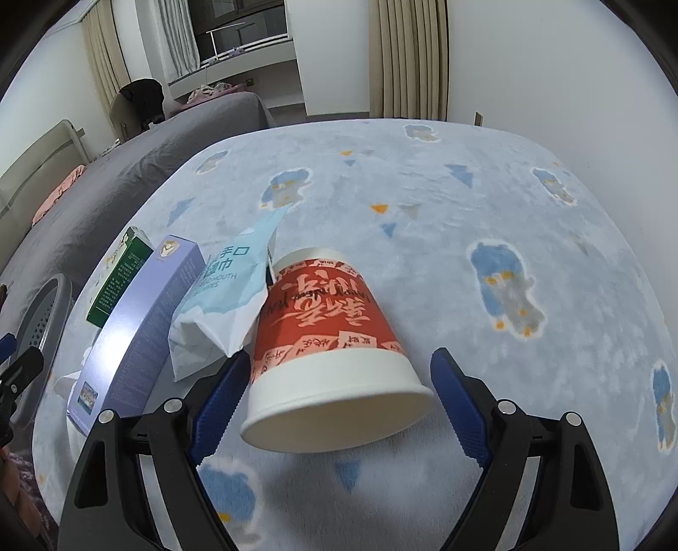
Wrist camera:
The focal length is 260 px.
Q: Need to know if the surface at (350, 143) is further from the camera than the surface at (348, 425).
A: yes
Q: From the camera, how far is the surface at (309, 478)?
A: approximately 10.3 cm
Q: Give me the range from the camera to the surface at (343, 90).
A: approximately 150.2 cm
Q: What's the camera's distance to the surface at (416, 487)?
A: approximately 9.5 cm
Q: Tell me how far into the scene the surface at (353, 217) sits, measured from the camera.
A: approximately 21.7 cm
